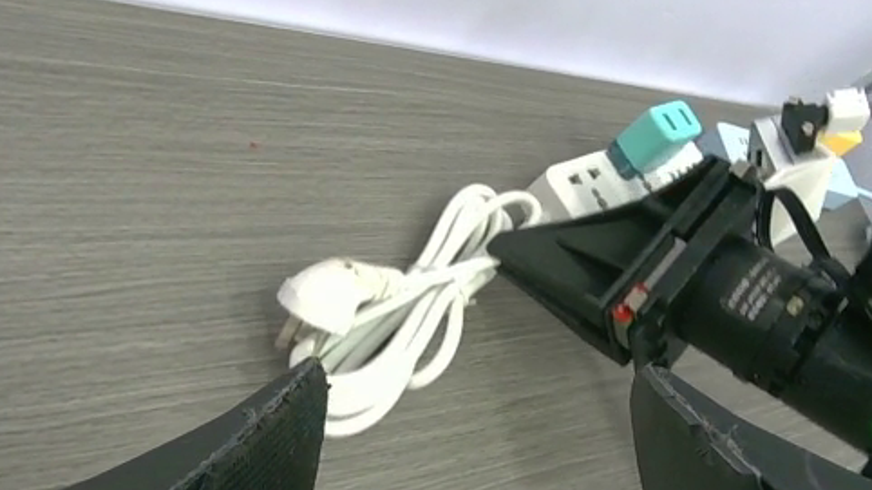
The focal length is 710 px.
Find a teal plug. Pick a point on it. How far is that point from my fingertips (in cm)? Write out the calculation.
Where the fingertips would meet: pixel (485, 380), depth ≈ 14.9 cm
Teal plug: pixel (657, 138), depth ≈ 45.7 cm
Forward = object depth - fingertip depth = 45.7 - 14.9 = 30.8 cm
Right of the fingertips ≈ 10.4 cm
Down from the fingertips ≈ -11.8 cm
Straight-line distance = √(forward² + right² + down²) = √(30.8² + 10.4² + (-11.8)²) = 34.6 cm
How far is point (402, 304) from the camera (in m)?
0.327
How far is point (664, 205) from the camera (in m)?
0.339
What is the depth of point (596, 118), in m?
0.520
